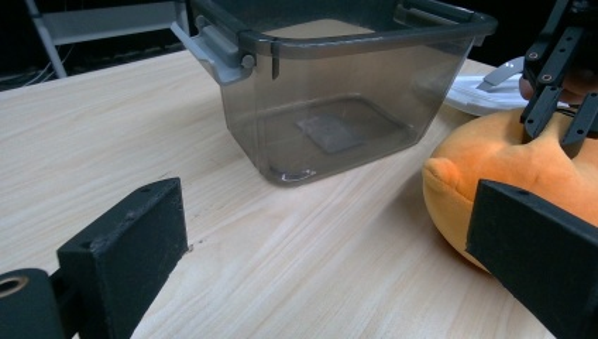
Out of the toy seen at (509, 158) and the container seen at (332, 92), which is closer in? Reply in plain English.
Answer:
Looks like the toy.
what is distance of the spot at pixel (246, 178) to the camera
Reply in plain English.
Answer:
The depth is 27 cm.
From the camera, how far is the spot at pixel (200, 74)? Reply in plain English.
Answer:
It's 44 cm away.
